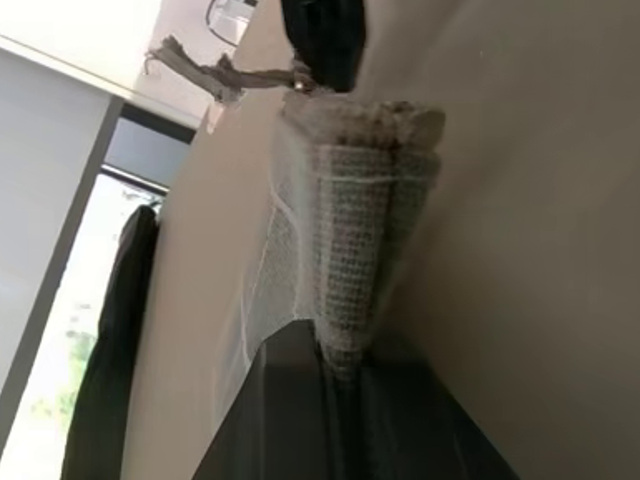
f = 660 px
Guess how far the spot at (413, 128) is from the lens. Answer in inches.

2.9

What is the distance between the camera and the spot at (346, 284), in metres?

0.074

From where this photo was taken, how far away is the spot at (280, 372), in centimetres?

7.4

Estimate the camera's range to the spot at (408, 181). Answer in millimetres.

72

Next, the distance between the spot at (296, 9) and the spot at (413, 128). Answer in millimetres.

133

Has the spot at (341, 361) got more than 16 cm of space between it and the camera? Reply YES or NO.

NO.

